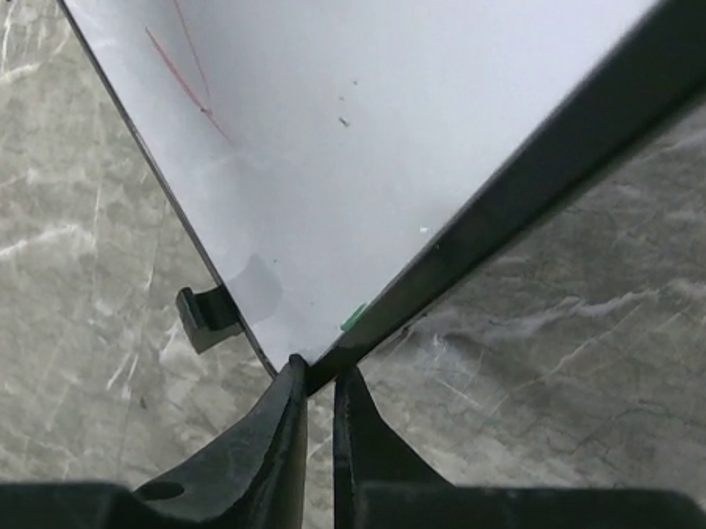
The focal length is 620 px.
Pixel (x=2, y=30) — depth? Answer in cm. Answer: About 26.6 cm
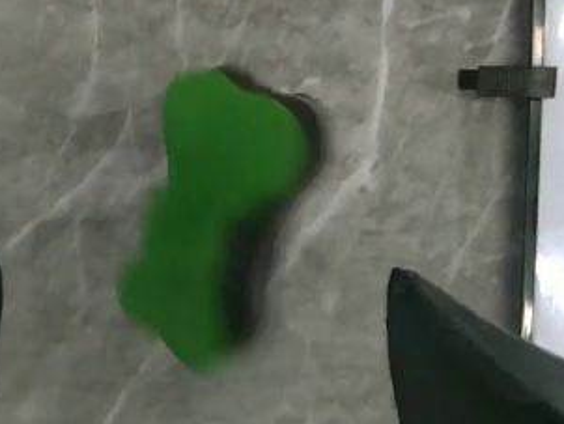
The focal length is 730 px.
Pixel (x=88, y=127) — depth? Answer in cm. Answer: About 26.5 cm
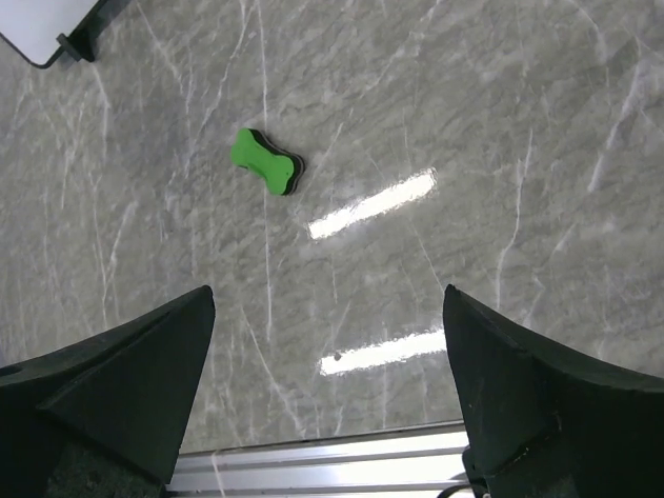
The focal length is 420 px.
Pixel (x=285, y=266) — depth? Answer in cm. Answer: About 40.2 cm
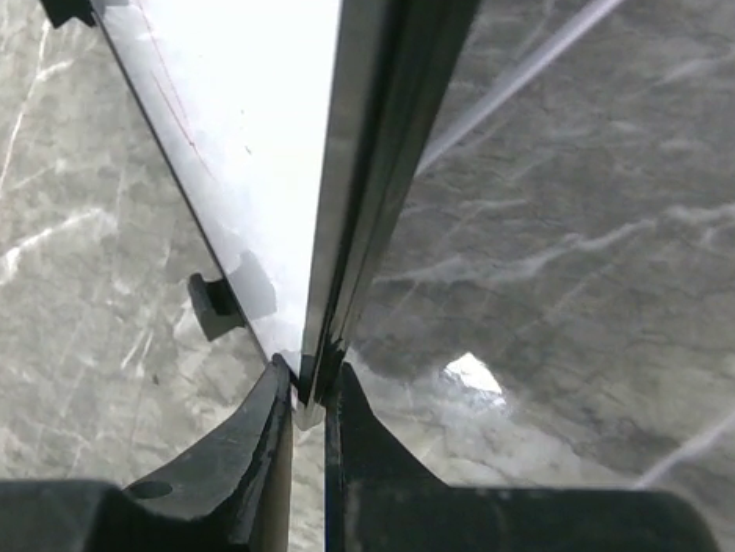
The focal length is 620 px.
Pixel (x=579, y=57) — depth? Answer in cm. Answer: About 15.9 cm
